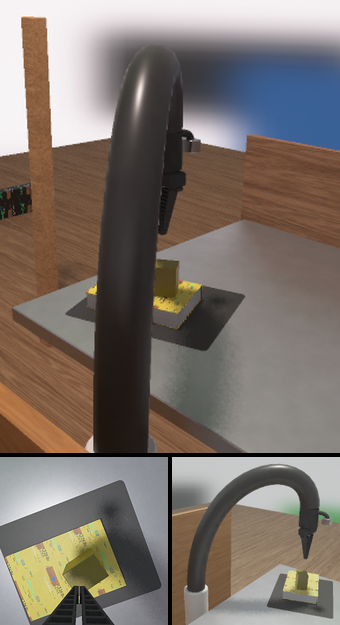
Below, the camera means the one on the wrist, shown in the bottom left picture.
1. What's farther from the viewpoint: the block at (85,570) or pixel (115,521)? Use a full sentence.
Of the block at (85,570) and pixel (115,521), the camera is farther from pixel (115,521).
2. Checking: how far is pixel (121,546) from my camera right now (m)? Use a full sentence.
From the lens, pixel (121,546) is about 0.296 m away.
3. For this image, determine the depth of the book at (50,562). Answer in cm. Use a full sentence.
The book at (50,562) lies at roughly 26.3 cm from the camera.
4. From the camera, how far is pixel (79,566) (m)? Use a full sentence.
The range from the camera to pixel (79,566) is 0.203 m.
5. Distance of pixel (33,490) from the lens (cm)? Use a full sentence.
From the lens, pixel (33,490) is about 28.0 cm away.
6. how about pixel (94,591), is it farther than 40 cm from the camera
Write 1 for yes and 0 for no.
0
